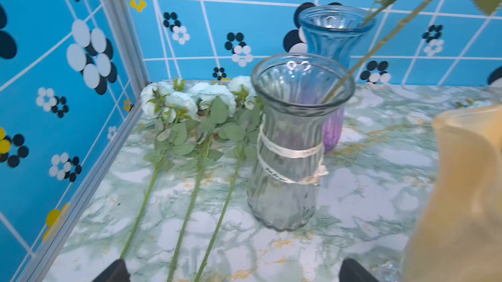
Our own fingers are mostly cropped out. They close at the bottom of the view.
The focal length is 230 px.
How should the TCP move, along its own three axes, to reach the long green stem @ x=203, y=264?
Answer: left: 3.3 centimetres, down: 17.8 centimetres and forward: 13.5 centimetres
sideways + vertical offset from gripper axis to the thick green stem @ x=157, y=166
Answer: left: 13.7 centimetres and down: 15.3 centimetres
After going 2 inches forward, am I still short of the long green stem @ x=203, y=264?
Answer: yes
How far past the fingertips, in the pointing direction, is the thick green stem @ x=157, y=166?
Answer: 31.1 centimetres
